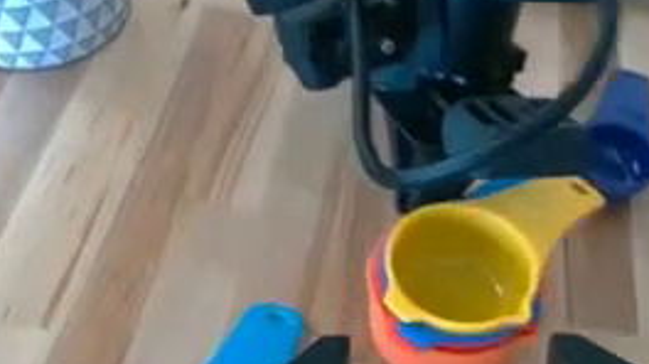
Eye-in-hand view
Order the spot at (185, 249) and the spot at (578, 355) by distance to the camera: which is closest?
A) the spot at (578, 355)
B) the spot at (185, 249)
A
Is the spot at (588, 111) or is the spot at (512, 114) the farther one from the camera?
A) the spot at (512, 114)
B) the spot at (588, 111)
B
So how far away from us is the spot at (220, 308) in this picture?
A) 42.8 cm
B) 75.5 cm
A
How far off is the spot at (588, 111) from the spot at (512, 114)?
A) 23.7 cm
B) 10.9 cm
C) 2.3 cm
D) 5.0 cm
A
